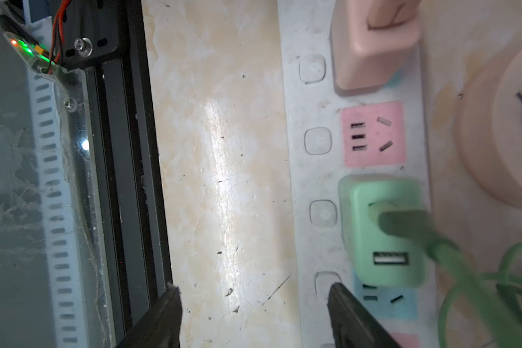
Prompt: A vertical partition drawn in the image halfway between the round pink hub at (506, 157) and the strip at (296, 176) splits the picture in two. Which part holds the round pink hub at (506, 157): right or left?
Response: right

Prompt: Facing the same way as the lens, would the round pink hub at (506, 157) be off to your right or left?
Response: right

